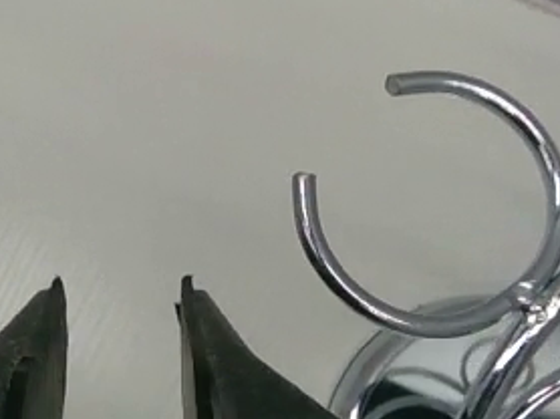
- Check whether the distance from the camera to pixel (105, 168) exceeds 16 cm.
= yes
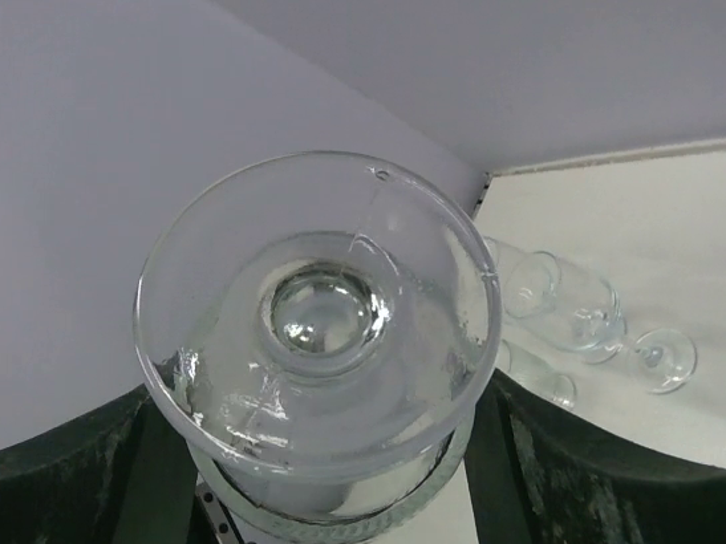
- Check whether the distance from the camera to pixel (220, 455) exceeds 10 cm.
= no
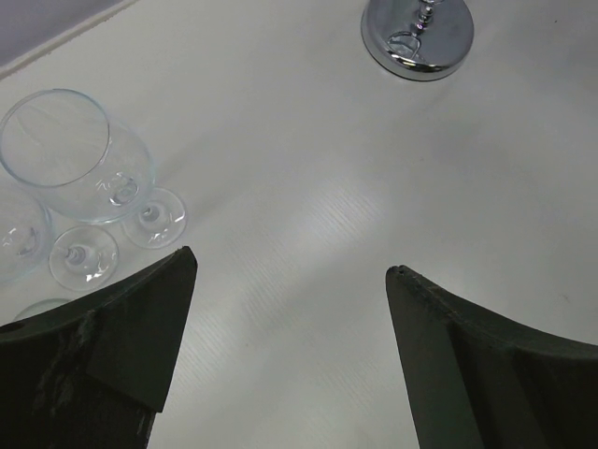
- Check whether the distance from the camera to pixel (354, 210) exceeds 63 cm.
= no
